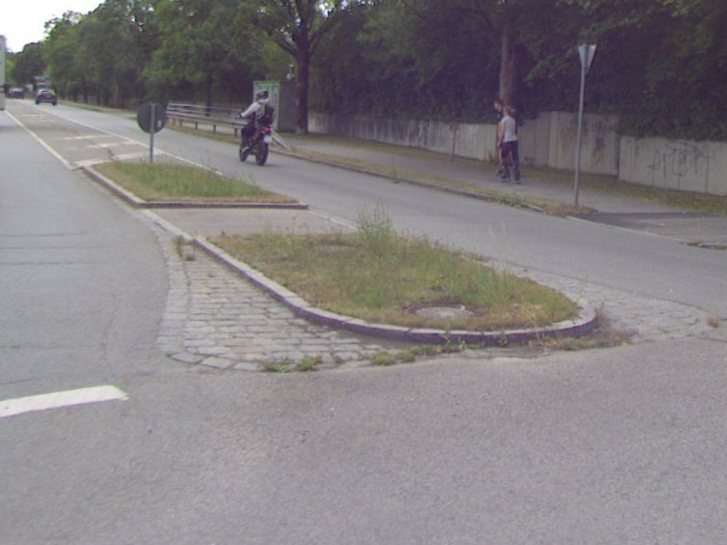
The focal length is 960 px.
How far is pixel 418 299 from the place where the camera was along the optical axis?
7.55 m

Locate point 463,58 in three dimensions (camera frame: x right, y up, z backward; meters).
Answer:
(3.24, 6.56, -30.03)

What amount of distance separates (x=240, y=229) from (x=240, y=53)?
5022 cm

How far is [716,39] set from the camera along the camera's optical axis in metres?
18.9

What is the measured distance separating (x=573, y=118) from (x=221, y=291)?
22300 millimetres

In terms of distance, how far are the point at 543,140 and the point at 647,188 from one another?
952 cm

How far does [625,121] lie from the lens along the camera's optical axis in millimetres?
24339

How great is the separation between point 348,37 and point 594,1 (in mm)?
21425

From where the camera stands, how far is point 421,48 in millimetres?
32653

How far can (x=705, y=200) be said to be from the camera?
1825 centimetres

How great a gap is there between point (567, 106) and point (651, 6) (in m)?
9.46

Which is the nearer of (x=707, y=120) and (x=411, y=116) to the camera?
(x=707, y=120)

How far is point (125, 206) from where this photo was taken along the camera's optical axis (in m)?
13.1

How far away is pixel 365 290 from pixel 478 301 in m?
0.89

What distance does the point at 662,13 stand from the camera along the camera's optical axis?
64.7 feet

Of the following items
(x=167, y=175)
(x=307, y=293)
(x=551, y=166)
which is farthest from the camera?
(x=551, y=166)

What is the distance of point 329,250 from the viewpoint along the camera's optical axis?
9.28m

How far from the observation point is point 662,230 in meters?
13.9

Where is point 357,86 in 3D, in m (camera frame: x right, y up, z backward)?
(-0.26, 8.52, -45.19)

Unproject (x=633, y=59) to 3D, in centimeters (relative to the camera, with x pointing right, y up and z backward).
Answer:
(651, 487, -2225)

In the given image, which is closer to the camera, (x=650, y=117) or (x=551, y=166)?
(x=650, y=117)

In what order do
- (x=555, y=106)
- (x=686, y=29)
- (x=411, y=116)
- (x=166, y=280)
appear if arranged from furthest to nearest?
(x=411, y=116) > (x=555, y=106) > (x=686, y=29) > (x=166, y=280)
